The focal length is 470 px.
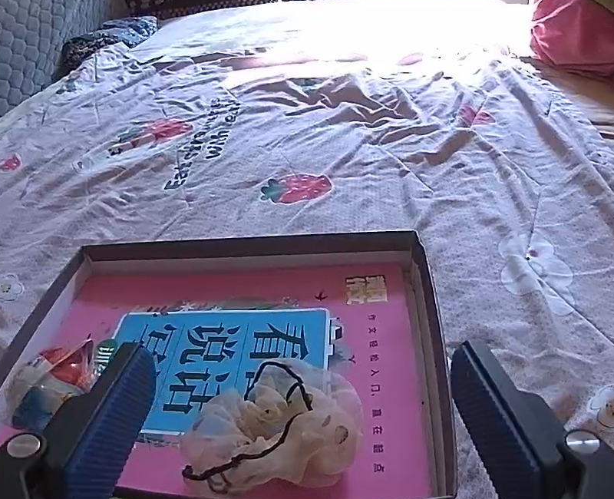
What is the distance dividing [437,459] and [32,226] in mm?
480

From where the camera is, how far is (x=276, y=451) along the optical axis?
0.190 meters

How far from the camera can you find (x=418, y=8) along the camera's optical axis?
1.225 m

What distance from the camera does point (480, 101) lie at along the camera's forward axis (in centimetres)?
63.1

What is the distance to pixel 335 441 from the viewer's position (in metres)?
0.198

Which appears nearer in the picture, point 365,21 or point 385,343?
point 385,343

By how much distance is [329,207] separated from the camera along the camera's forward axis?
474 mm

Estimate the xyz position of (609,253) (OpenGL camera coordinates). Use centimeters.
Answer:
(27.1, -0.7, -36.1)

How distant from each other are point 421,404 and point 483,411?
0.187m

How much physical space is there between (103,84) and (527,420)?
1015 millimetres

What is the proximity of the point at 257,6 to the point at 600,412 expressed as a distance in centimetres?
165.1

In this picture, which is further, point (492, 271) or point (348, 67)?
point (348, 67)

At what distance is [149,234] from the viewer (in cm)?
46.6

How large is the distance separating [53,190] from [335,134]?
1.226ft

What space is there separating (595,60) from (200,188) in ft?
2.411

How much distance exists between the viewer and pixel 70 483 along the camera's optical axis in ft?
0.225

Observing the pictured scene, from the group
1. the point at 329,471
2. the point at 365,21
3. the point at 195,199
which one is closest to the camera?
the point at 329,471

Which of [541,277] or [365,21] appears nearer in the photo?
[541,277]

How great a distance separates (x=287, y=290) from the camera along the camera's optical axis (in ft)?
1.229

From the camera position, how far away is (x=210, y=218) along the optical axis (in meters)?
0.478

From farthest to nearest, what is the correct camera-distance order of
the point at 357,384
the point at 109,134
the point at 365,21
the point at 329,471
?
the point at 365,21, the point at 109,134, the point at 357,384, the point at 329,471

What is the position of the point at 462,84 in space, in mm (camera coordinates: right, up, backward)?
(243, 254, -676)

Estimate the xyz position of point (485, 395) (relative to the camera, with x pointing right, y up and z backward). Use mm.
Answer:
(39, -32, -95)
